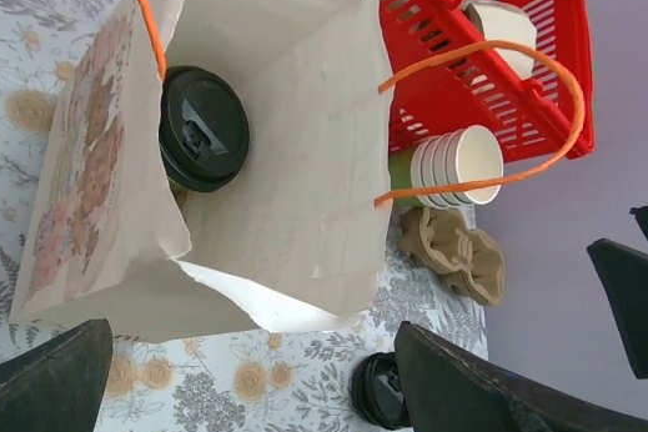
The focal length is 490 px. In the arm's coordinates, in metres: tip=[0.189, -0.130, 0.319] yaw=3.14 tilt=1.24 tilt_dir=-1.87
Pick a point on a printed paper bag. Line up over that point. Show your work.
Printed paper bag: at (277, 251)
Where the gripper would land: (9, 373)
Error right in the image ≈ 0.113 m
Error up in the image ≈ 0.076 m
Image right, in the arm's axes = (cos(yaw), sin(yaw)) = (cos(3.14), sin(3.14)) = (-1.000, 0.002)
Image up, in the arm's axes = (-sin(yaw), cos(yaw)) = (-0.002, -1.000)
Move = error right × image right + error up × image up = 0.113 × (-1.000, 0.002) + 0.076 × (-0.002, -1.000) = (-0.113, -0.076) m
Goal = tip + move = (0.189, -0.130) + (-0.113, -0.076) = (0.076, -0.206) m
Length of the move = √((-0.113)² + (-0.076)²) = 0.136 m
Lined up before the move (within 0.02 m)? 0.136 ≥ 0.02, so no
